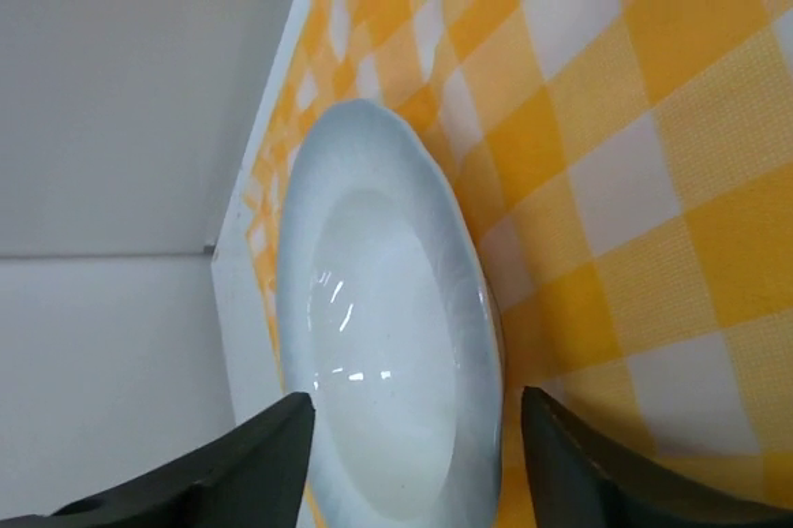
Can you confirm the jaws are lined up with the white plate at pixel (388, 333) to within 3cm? No
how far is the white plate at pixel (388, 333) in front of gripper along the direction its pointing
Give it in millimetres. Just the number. 67
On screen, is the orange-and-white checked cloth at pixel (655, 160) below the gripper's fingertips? No
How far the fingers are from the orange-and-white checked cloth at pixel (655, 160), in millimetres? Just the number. 84
